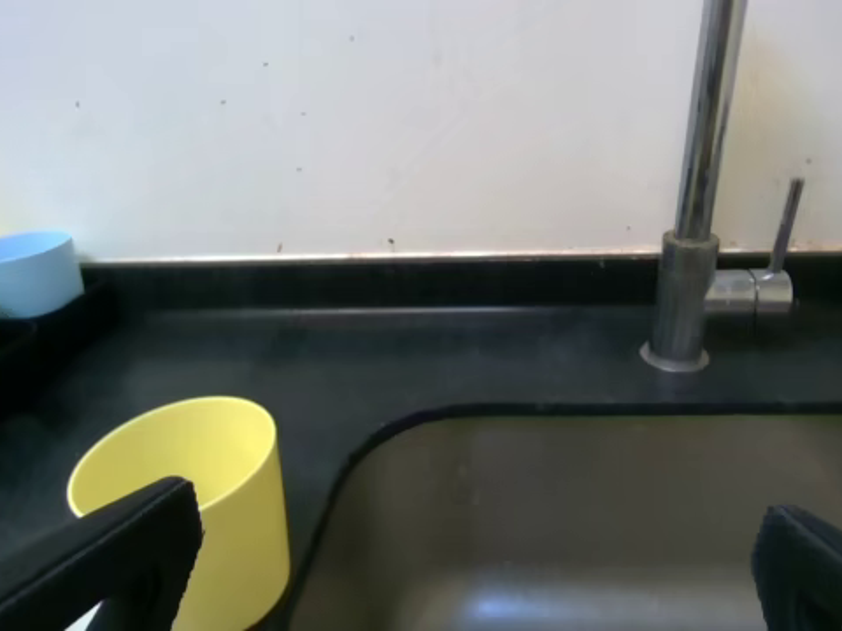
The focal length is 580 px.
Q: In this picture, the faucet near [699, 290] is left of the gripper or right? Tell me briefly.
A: To center on the faucet near [699, 290], the arm must translate right.
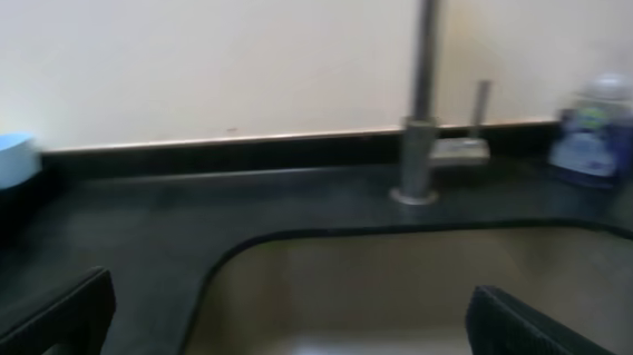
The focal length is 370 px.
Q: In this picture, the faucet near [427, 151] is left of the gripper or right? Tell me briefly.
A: To center on the faucet near [427, 151], the arm must translate right.
